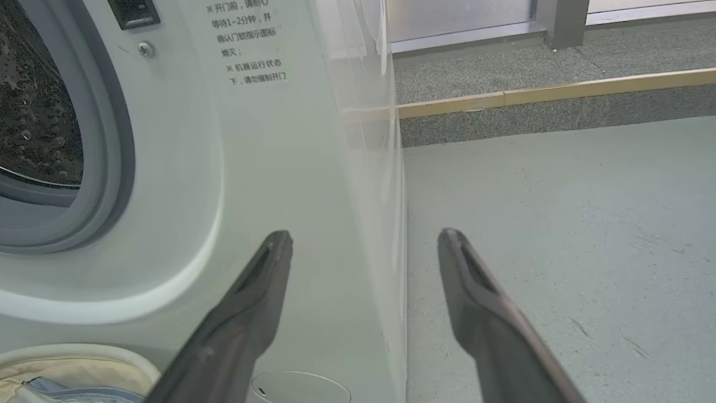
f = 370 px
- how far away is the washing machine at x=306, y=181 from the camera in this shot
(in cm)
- About 22.0 centimetres
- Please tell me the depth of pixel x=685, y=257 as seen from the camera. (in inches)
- About 22.5 inches
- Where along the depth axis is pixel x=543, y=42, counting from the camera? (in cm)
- About 100.2 centimetres
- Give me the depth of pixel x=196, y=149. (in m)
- About 0.233 metres
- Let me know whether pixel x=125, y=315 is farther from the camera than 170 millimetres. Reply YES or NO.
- YES
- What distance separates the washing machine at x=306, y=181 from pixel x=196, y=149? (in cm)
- About 7.5 centimetres
